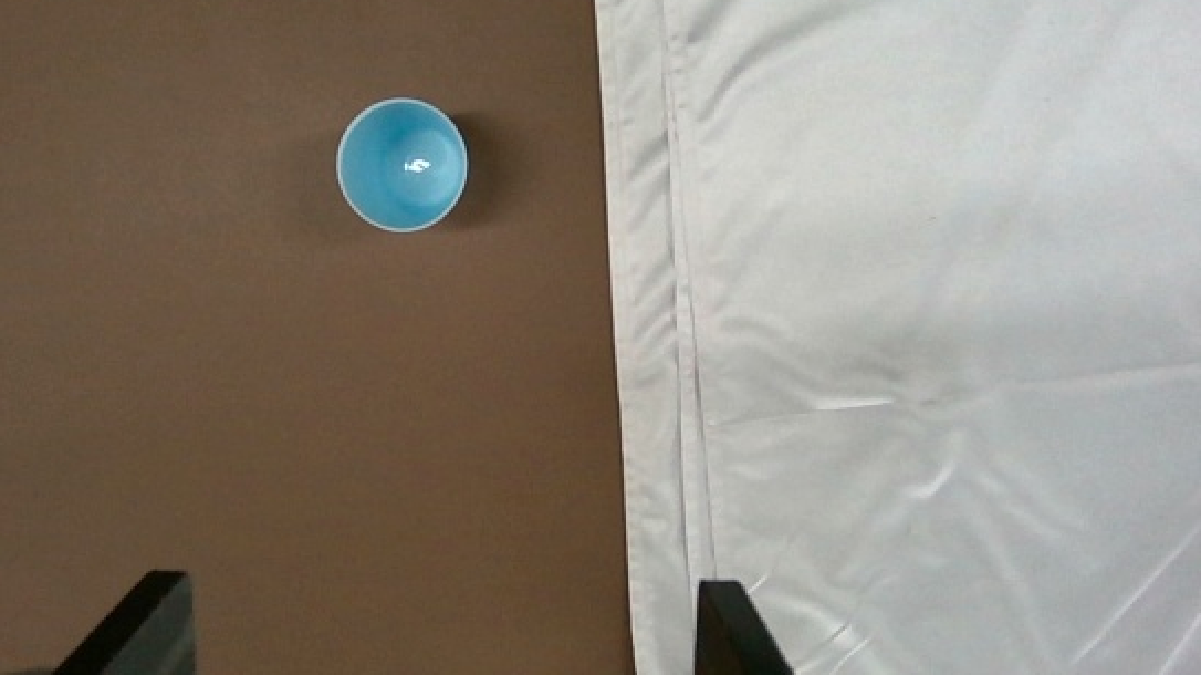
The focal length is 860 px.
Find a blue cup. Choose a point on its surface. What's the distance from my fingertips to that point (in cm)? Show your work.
Where the fingertips would meet: pixel (446, 619), depth ≈ 16.4 cm
Blue cup: pixel (401, 158), depth ≈ 57.7 cm
Ahead = object depth - fingertip depth = 57.7 - 16.4 = 41.3 cm
Right of the fingertips ≈ -5.6 cm
Down from the fingertips ≈ -15.4 cm
Straight-line distance = sqrt(ahead^2 + right^2 + down^2) = sqrt(41.3^2 + (-5.6)^2 + (-15.4)^2) = 44.4 cm
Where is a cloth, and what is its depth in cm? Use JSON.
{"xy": [903, 54], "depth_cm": 54.9}
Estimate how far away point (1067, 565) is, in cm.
58.2
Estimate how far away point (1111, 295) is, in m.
0.56
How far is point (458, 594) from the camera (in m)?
0.61
